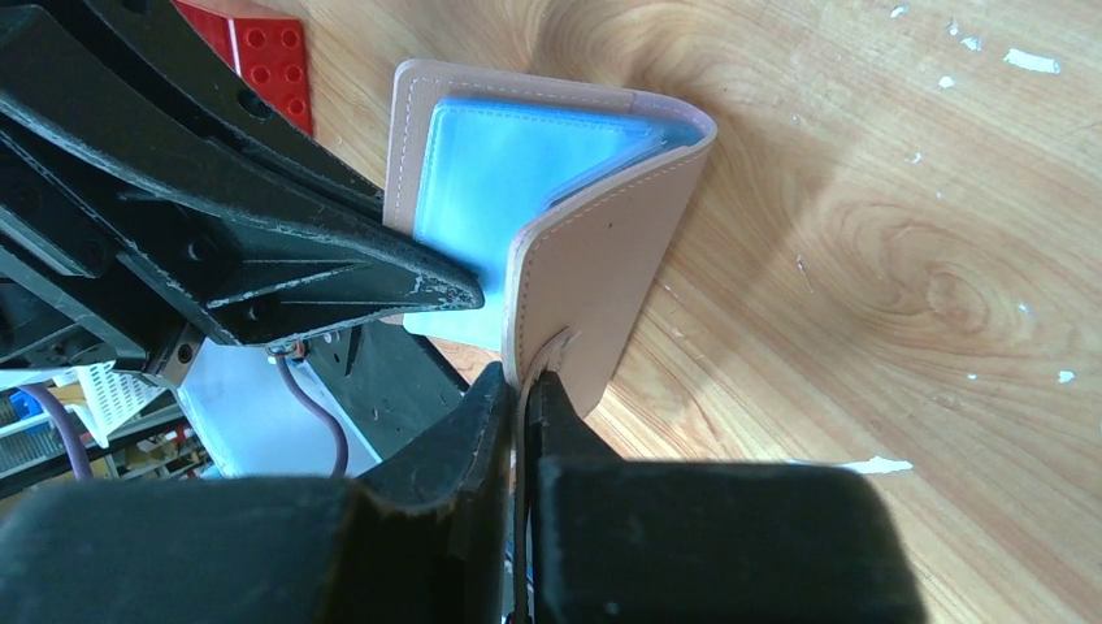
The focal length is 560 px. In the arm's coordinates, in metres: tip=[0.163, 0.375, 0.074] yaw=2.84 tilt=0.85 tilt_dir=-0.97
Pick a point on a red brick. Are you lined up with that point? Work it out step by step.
Red brick: at (265, 52)
Going straight down, the gripper lands at: (587, 342)
Error right in the picture ≈ -0.204 m
Error up in the picture ≈ 0.087 m
Picture right, in the arm's axes = (cos(yaw), sin(yaw)) = (cos(2.84), sin(2.84)) = (-0.955, 0.297)
Picture up, in the arm's axes = (-sin(yaw), cos(yaw)) = (-0.297, -0.955)
Move = error right × picture right + error up × picture up = -0.204 × (-0.955, 0.297) + 0.087 × (-0.297, -0.955) = (0.169, -0.144) m
Target = tip + move = (0.163, 0.375) + (0.169, -0.144) = (0.332, 0.231) m
Length of the move = √(0.169² + (-0.144)²) = 0.222 m
Lined up (within 0.02 m)? 0.222 ≥ 0.02, so no
